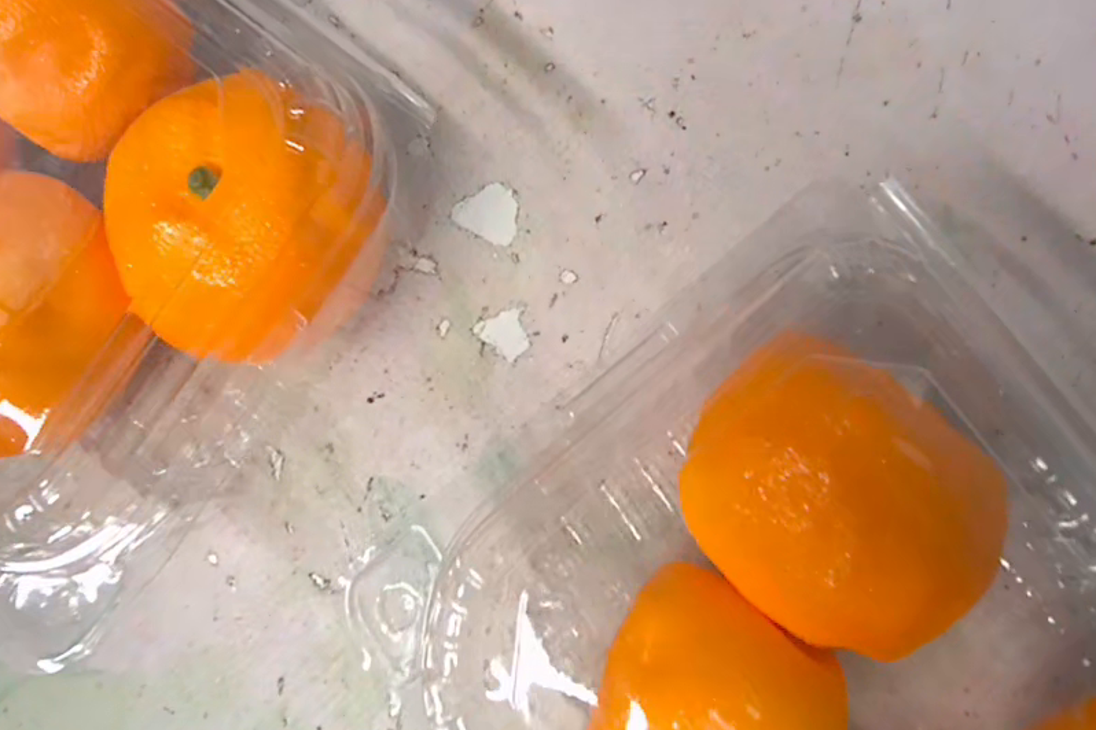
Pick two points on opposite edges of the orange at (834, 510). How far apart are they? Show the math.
Actual span ≈ 5.5 cm
Edges: (757, 605), (921, 404)
Span in the image = √((921 − 757)² + (605 − 404)²) = 259 px
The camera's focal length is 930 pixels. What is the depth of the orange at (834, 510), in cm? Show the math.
Distance from the camera = focal length × actual span / span in the image = 930 × 5.5 / 259 = 19.7 cm
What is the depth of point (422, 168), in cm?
29.8
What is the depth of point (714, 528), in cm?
20.6
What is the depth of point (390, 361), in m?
0.289
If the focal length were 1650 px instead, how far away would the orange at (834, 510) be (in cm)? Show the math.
Distance from the camera = focal length × actual span / span in the image = 1650 × 5.5 / 259 = 35.0 cm
